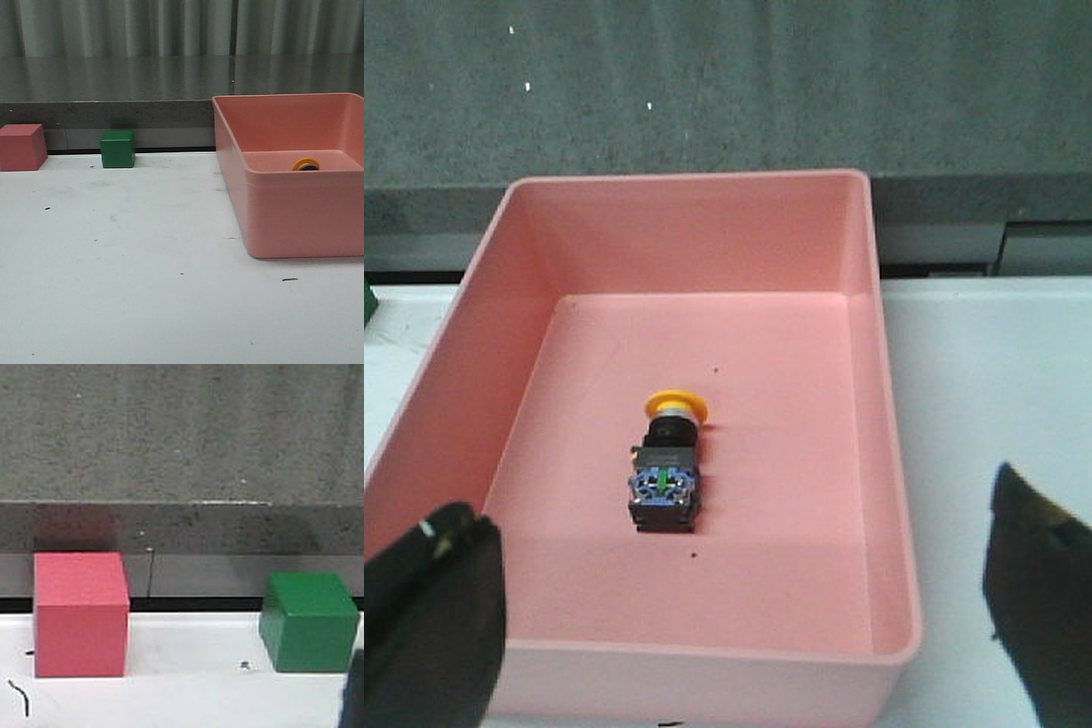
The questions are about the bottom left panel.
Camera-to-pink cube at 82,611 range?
52.9 centimeters
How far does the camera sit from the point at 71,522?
57.5 centimeters
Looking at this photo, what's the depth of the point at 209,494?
59.5 centimeters
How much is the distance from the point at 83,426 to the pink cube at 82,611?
19.7 centimeters
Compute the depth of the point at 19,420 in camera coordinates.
67.1 centimeters
